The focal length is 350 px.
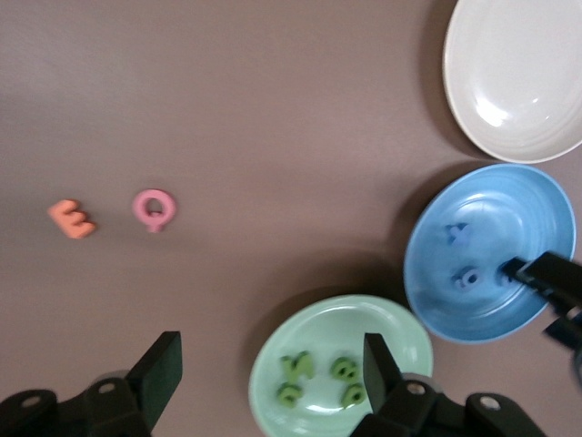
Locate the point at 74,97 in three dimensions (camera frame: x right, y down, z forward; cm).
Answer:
(-18.1, -10.2, 28.7)

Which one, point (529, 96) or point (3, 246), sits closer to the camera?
point (3, 246)

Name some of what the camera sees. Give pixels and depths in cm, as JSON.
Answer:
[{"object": "green plate", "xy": [319, 328], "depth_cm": 37.4}, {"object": "orange letter", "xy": [71, 219], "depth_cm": 30.1}, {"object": "pink letter", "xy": [154, 209], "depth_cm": 31.9}]

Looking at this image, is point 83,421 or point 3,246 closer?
point 83,421

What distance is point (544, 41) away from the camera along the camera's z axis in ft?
1.11

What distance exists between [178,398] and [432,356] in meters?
0.28

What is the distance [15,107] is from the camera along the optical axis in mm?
282

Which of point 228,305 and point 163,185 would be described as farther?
point 228,305

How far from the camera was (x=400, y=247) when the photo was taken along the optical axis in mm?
374

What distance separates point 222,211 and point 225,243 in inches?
1.24

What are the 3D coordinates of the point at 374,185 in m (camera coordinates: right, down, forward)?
(0.080, -0.037, 0.352)

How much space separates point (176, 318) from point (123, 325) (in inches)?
2.01

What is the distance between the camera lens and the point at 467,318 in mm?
401

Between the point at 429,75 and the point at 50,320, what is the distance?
42.6 cm

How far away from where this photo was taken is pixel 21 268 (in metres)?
0.31

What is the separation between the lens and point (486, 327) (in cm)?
39.8

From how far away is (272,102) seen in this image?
31.5 centimetres

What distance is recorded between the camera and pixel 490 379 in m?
0.44
